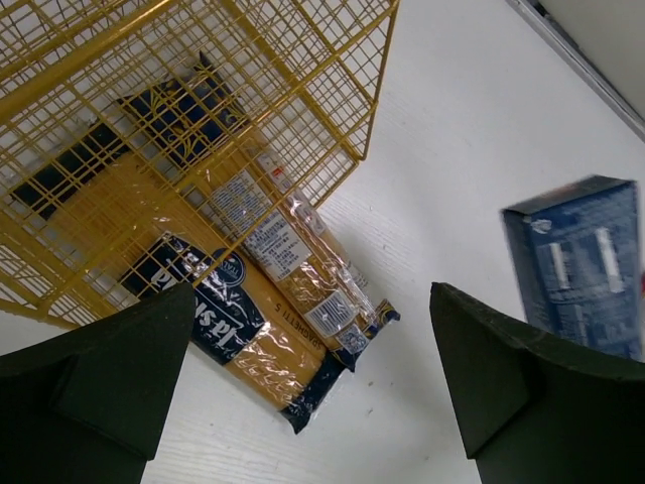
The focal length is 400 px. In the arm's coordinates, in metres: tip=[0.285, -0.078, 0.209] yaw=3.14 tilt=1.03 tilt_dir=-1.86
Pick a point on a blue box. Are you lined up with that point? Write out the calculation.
Blue box: at (571, 236)
Going straight down, the gripper lands at: (226, 284)
Offset right in the image: about 0.185 m
Offset up in the image: about 0.028 m
Image right, in the arm's axes = (cos(yaw), sin(yaw)) = (cos(3.14), sin(3.14)) = (-1.000, 0.002)
Image up, in the arm's axes = (-sin(yaw), cos(yaw)) = (-0.002, -1.000)
Move = offset right * image right + offset up * image up = 0.185 * (-1.000, 0.002) + 0.028 * (-0.002, -1.000) = (-0.185, -0.028) m
Target = tip + move = (0.285, -0.078) + (-0.185, -0.028) = (0.100, -0.106) m
Distance to move = sqrt((-0.185)^2 + (-0.028)^2) = 0.187 m
Lined up (within 0.02 m)? 0.187 >= 0.02, so no
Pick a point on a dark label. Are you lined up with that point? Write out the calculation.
Dark label: at (229, 320)
Going straight down, the gripper lands at: (226, 284)
Offset right in the image: about 0.002 m
Offset up in the image: about -0.027 m
Image right, in the arm's axes = (cos(yaw), sin(yaw)) = (cos(3.14), sin(3.14)) = (-1.000, 0.002)
Image up, in the arm's axes = (-sin(yaw), cos(yaw)) = (-0.002, -1.000)
Move = offset right * image right + offset up * image up = 0.002 * (-1.000, 0.002) + (-0.027) * (-0.002, -1.000) = (-0.002, 0.027) m
Target = tip + move = (0.285, -0.078) + (-0.002, 0.027) = (0.283, -0.051) m
Distance to move = sqrt((-0.002)^2 + 0.027^2) = 0.027 m
Lined up (within 0.02 m)? 0.027 >= 0.02, so no
